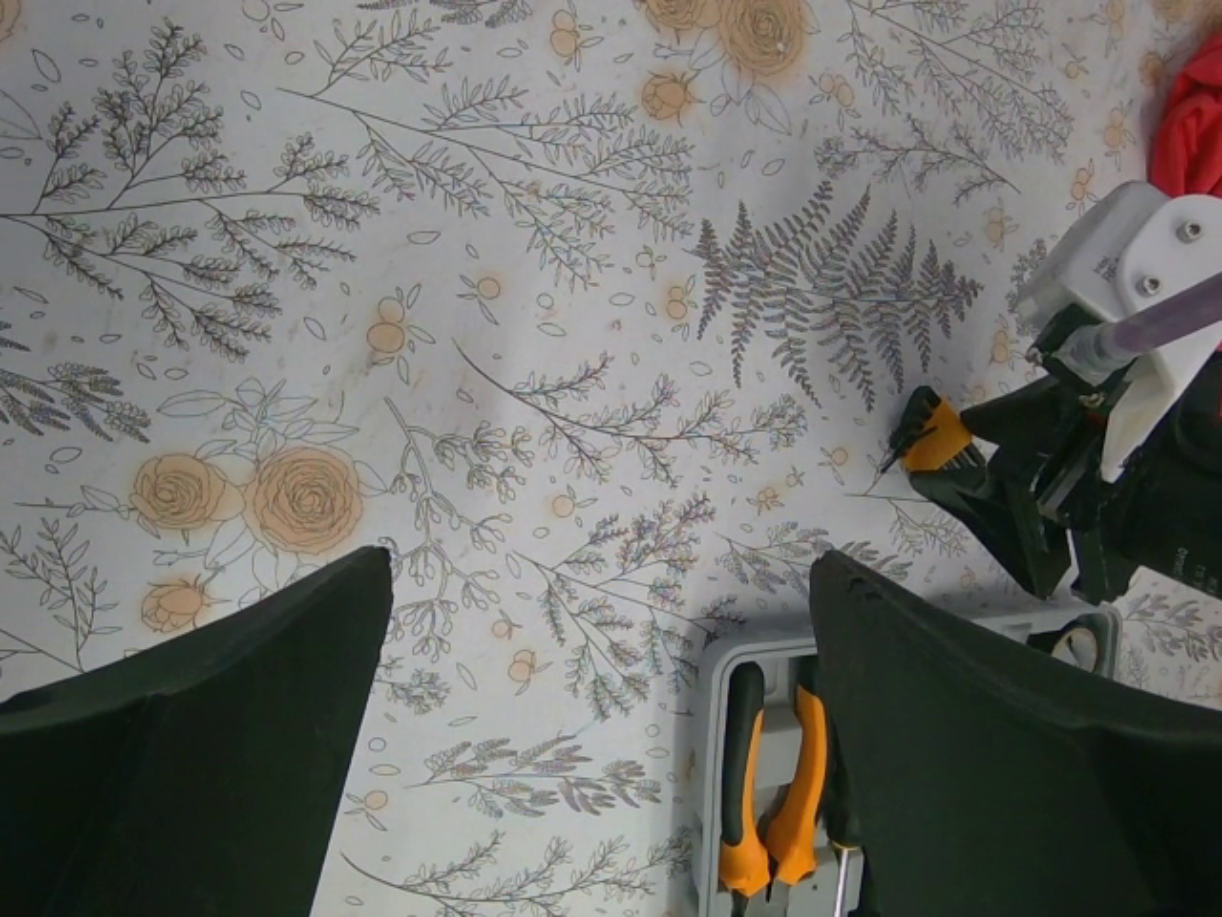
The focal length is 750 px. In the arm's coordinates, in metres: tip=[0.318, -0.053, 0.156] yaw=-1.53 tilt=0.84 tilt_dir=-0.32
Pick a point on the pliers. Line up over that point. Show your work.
Pliers: at (757, 870)
Going straight down, the gripper lands at: (463, 479)
Error right in the picture ≈ 0.120 m
Error up in the picture ≈ -0.176 m
Picture right, in the arm's axes = (cos(yaw), sin(yaw)) = (cos(-1.53), sin(-1.53)) = (0.041, -0.999)
Picture up, in the arm's axes = (-sin(yaw), cos(yaw)) = (0.999, 0.041)
Move = error right × picture right + error up × picture up = 0.120 × (0.041, -0.999) + (-0.176) × (0.999, 0.041) = (-0.171, -0.127) m
New position = tip + move = (0.318, -0.053) + (-0.171, -0.127) = (0.147, -0.180) m
Distance to move = √((-0.171)² + (-0.127)²) = 0.213 m
Lined up to begin with (within 0.02 m)? 0.213 ≥ 0.02, so no
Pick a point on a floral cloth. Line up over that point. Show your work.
Floral cloth: at (558, 300)
Going straight down, the gripper lands at: (463, 479)
Error right in the picture ≈ 0.038 m
Error up in the picture ≈ 0.069 m
Picture right, in the arm's axes = (cos(yaw), sin(yaw)) = (cos(-1.53), sin(-1.53)) = (0.041, -0.999)
Picture up, in the arm's axes = (-sin(yaw), cos(yaw)) = (0.999, 0.041)
Move = error right × picture right + error up × picture up = 0.038 × (0.041, -0.999) + 0.069 × (0.999, 0.041) = (0.070, -0.035) m
New position = tip + move = (0.318, -0.053) + (0.070, -0.035) = (0.388, -0.088) m
Distance to move = √(0.070² + (-0.035)²) = 0.078 m
Lined up to begin with (within 0.02 m)? 0.078 ≥ 0.02, so no
